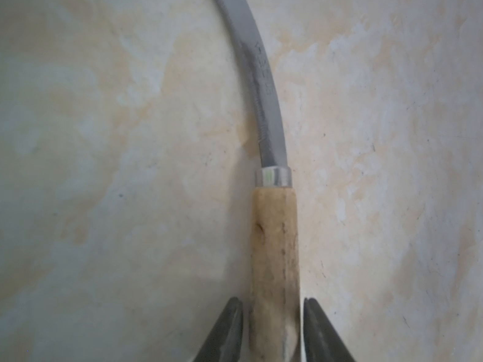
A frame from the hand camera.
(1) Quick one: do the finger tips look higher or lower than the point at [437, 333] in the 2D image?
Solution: higher
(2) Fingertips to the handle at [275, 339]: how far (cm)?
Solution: 2.0
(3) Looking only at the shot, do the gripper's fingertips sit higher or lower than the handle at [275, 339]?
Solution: higher
